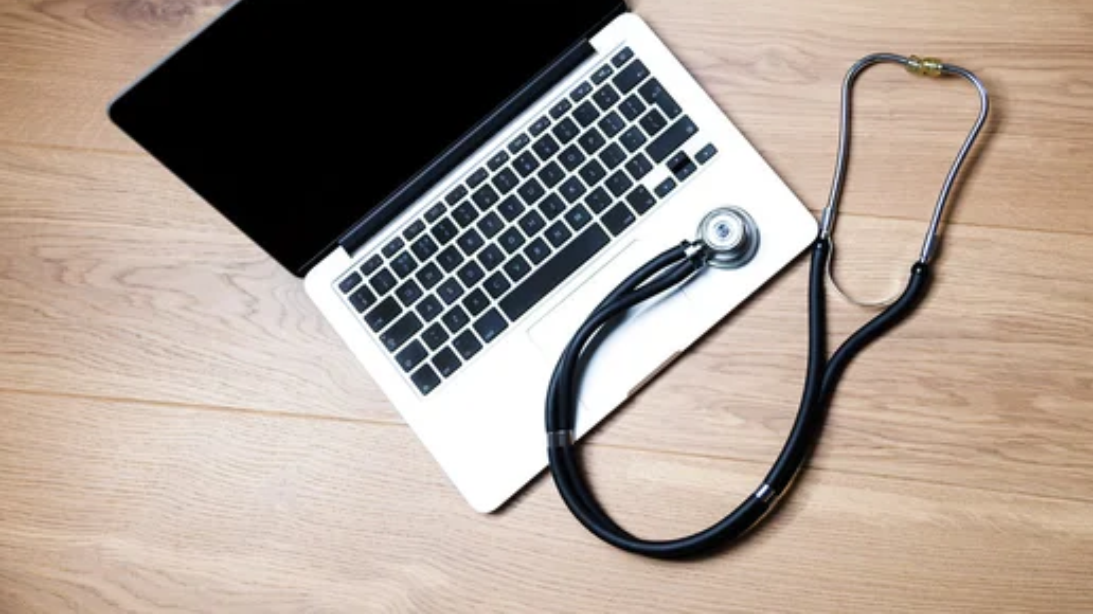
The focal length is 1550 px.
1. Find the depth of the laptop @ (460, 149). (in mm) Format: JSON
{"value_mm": 1154}
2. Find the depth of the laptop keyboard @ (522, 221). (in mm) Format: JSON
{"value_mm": 1143}
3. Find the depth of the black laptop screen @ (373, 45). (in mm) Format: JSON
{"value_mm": 1069}
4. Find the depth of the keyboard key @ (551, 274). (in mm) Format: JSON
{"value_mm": 1136}
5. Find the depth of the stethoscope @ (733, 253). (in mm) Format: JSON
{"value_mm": 1122}
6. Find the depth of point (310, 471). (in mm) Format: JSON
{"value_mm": 1159}
